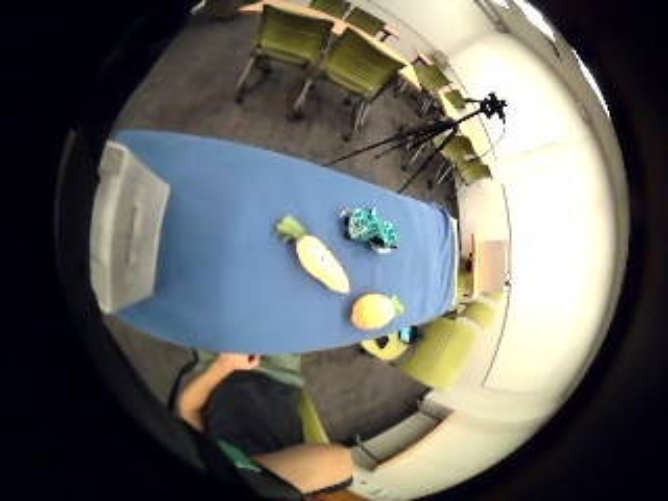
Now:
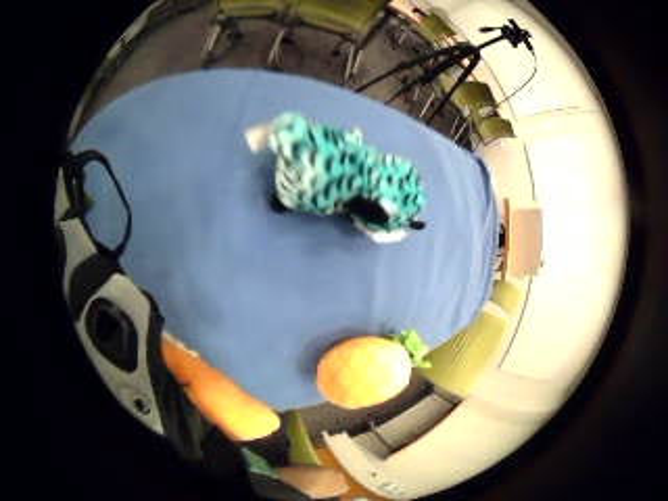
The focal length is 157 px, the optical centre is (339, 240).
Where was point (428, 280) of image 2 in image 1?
[400, 277]
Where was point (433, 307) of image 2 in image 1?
[404, 293]
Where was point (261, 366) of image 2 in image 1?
[327, 307]
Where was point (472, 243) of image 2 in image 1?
[431, 261]
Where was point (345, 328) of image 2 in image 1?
[362, 292]
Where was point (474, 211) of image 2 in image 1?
[433, 242]
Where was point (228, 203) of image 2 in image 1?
[326, 235]
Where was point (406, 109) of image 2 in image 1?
[400, 155]
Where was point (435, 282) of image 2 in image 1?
[404, 279]
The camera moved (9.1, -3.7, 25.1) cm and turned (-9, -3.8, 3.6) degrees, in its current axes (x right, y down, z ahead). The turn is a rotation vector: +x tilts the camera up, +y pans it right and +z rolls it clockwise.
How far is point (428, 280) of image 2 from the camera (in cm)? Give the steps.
Same point in image 1: (400, 277)
Lens distortion: too large to triangulate
Depth ~ 23.5 cm
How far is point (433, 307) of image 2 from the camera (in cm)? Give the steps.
Same point in image 1: (404, 293)
Lens distortion: too large to triangulate
Depth ~ 24.9 cm
